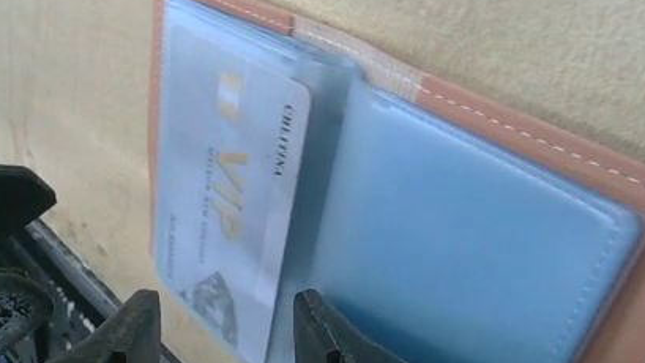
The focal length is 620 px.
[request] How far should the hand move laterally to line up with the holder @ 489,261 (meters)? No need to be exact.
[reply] 0.05m to the right
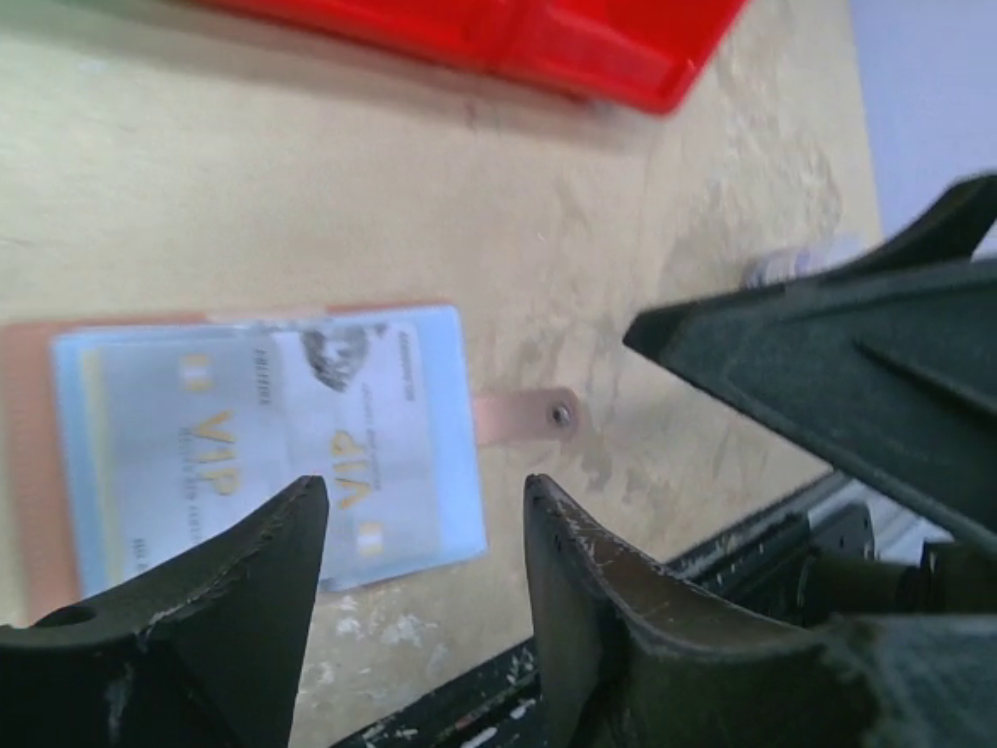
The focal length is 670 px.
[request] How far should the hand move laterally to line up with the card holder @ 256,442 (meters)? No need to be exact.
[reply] 0.06m to the left
